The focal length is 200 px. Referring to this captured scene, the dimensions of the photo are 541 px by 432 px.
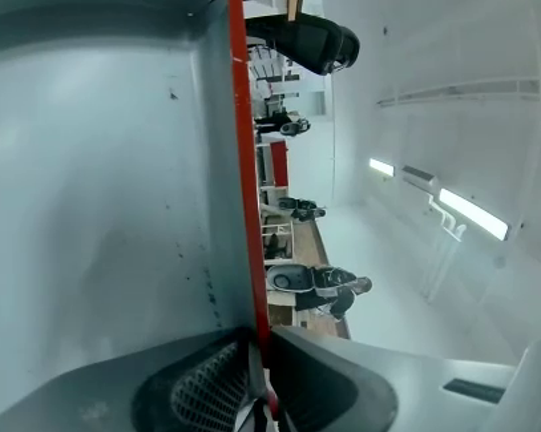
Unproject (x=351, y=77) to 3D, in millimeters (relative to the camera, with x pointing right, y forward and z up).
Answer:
(2158, 4640, 3648)

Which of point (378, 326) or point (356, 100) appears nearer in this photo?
point (378, 326)

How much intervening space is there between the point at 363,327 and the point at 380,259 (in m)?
1.62

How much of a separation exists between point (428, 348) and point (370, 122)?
530.0cm

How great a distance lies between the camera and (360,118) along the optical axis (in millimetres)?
5065

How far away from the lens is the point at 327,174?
573.5cm

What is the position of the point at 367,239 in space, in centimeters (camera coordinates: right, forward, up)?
(213.9, 422.5, -50.7)

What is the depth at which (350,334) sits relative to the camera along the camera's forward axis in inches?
89.82

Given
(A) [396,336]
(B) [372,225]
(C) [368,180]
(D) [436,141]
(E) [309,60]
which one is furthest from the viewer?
(C) [368,180]

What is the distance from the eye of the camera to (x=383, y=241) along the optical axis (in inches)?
161.07

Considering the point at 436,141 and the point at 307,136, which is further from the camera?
the point at 307,136

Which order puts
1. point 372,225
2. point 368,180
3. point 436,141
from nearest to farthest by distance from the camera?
point 436,141
point 372,225
point 368,180

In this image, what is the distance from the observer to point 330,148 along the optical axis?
545.3 cm

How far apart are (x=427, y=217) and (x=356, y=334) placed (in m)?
2.04

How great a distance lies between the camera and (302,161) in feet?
18.37

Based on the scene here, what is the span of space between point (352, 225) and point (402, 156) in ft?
6.51

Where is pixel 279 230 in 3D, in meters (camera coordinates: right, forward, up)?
(0.172, 3.659, -0.265)

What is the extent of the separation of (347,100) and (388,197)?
2.78m

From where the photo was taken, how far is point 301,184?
5.84 meters

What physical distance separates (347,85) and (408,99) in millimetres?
1836

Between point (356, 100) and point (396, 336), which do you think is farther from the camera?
point (356, 100)

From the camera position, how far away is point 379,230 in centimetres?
451.6

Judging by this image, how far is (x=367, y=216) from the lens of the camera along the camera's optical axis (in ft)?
17.21
